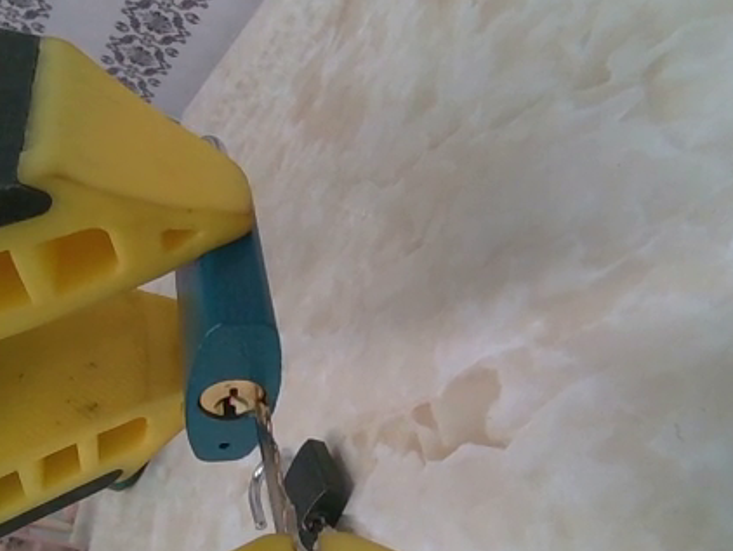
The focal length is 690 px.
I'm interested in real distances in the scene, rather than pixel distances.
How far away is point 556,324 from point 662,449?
0.048 meters

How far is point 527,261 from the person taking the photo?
212 millimetres

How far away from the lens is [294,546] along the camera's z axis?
0.083m

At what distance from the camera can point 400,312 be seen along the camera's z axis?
0.260 meters

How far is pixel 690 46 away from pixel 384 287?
0.132m

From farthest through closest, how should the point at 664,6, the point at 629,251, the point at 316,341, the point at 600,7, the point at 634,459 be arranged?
the point at 316,341 → the point at 600,7 → the point at 664,6 → the point at 629,251 → the point at 634,459

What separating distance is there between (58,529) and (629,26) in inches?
20.90

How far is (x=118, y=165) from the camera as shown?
0.302ft

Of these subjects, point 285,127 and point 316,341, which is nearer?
point 316,341

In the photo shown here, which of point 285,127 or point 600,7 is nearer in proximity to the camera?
point 600,7

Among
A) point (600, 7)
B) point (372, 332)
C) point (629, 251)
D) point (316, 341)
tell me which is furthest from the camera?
point (316, 341)

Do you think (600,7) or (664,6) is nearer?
(664,6)

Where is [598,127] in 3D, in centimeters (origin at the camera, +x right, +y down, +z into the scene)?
(6.6, -4.2, 20.7)

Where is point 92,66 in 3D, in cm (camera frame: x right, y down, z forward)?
(-4.2, -3.2, 10.3)

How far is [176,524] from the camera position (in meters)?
0.378

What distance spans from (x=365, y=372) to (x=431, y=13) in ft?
0.564

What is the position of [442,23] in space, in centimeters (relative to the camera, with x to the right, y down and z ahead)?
(3.3, -11.1, 31.3)

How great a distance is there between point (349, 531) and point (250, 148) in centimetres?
33.5

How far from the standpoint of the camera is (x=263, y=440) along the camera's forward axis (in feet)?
0.351

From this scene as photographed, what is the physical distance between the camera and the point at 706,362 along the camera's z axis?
15.3cm

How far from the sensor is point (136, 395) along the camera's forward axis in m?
0.123

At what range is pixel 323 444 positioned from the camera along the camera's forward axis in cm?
26.0

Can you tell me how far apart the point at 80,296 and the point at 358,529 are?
0.166 meters
